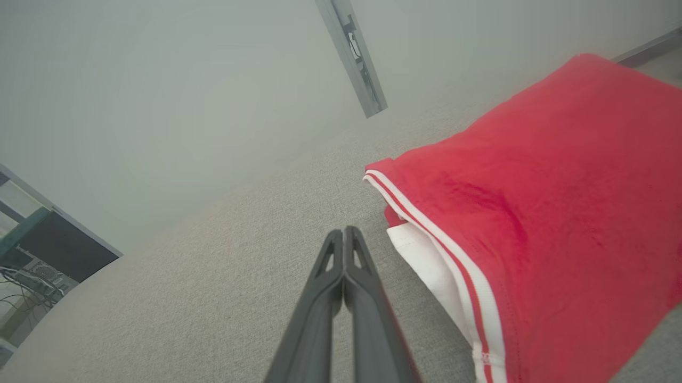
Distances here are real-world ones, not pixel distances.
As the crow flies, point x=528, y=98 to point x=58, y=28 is 88.6 centimetres.
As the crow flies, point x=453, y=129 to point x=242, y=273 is 28.7 centimetres.
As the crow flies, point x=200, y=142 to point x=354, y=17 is 52.8 centimetres.
